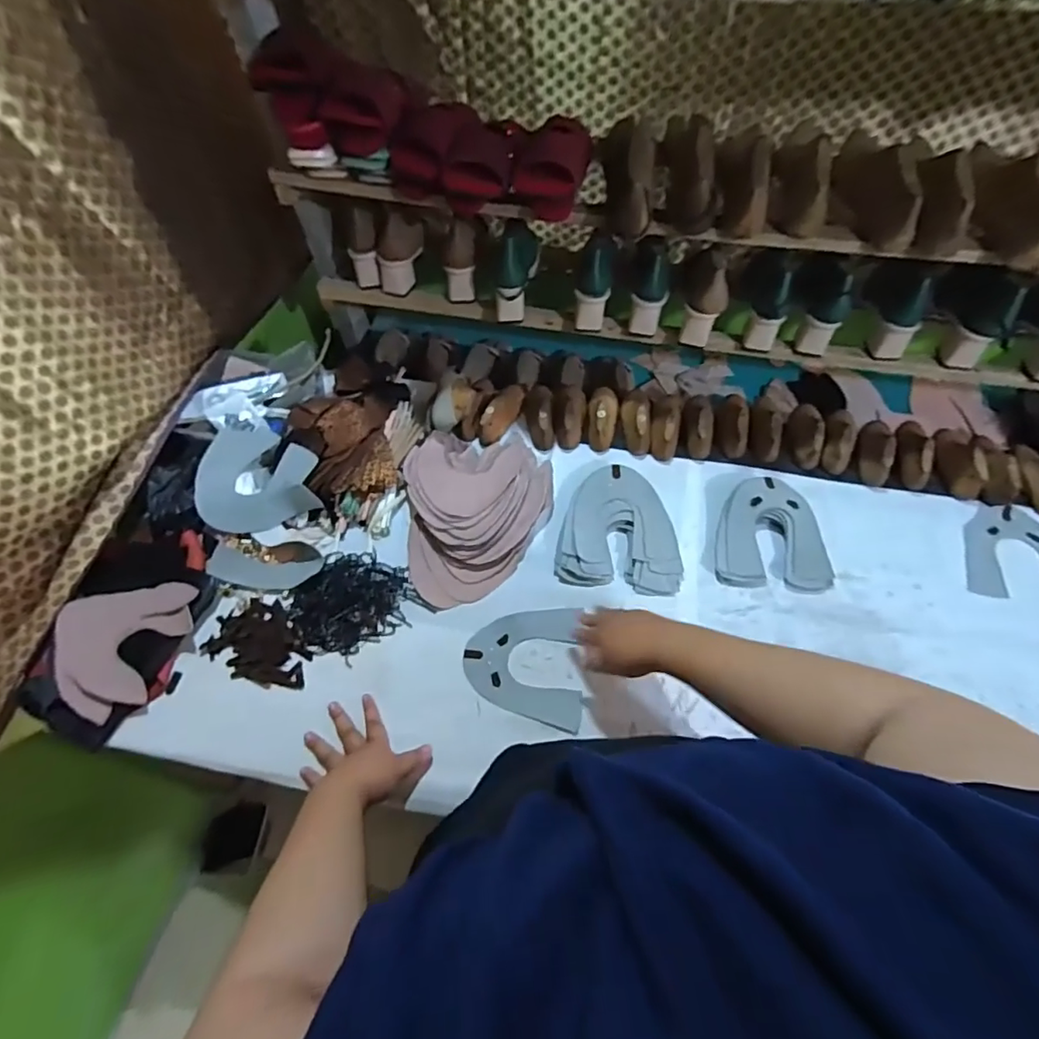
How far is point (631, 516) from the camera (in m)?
0.83
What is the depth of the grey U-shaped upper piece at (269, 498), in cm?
87.5
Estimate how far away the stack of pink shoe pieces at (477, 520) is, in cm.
85.4
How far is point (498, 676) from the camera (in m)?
0.74
